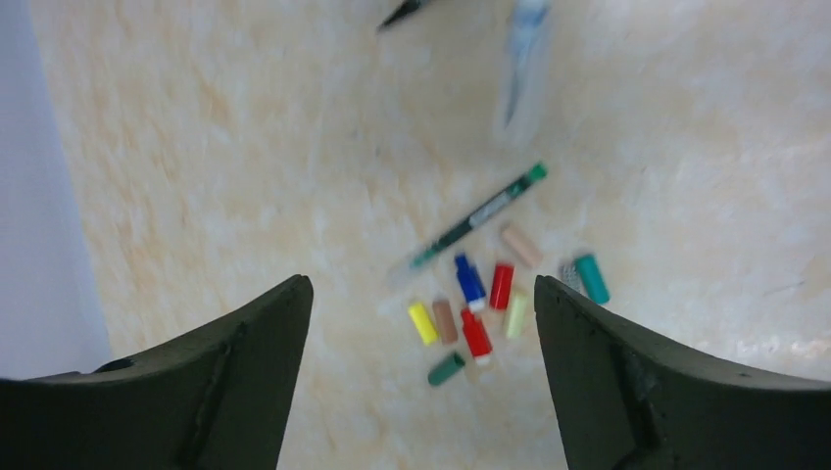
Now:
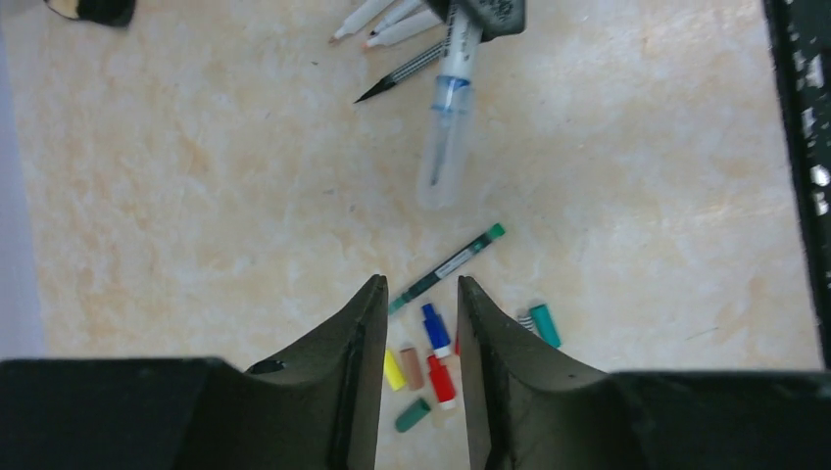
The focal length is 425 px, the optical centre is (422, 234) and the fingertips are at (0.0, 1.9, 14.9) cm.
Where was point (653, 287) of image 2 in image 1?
[725, 234]
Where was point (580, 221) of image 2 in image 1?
[637, 159]
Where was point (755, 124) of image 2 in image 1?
out of view
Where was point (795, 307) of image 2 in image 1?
out of view
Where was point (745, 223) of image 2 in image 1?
out of view
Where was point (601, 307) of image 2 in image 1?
[658, 258]
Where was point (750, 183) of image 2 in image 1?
out of view
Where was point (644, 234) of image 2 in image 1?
[717, 172]
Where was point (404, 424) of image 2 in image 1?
[437, 378]
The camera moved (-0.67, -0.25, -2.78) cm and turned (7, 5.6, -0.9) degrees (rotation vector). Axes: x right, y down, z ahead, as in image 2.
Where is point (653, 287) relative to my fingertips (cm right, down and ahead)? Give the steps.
Same point in image 1: (725, 234)
Lens distortion: small, but the shift is too small to rely on once the turn is undone
Depth by eye ≈ 27.6 cm
Right of the camera = (x - centre x) × depth / focal length = (653 - 422) × 27.6 / 425 = 15.0 cm
Down from the camera = (y - centre y) × depth / focal length = (287 - 234) × 27.6 / 425 = 3.4 cm
Offset = (right, down, depth) - fingertips = (15.0, 3.4, 27.6) - (0.0, 1.9, 14.9) = (15.0, 1.5, 12.7) cm
Between the fingers? no
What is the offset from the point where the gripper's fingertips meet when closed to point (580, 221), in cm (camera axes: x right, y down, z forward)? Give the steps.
Same point in image 1: (637, 159)
Lens distortion: small
Without the rotation = (637, 159) rotated by (-7, -5.6, 0.9) degrees = (585, 217)
Disparity in x = 585 - 580 = 5 px, too small to triangulate
Depth by eye ≈ 28.9 cm
Right of the camera = (x - centre x) × depth / focal length = (580 - 422) × 28.9 / 425 = 10.7 cm
Down from the camera = (y - centre y) × depth / focal length = (221 - 234) × 28.9 / 425 = -0.9 cm
Offset = (right, down, depth) - fingertips = (10.7, -0.9, 28.9) - (0.0, 1.9, 14.9) = (10.7, -2.8, 14.0) cm
Between the fingers? no
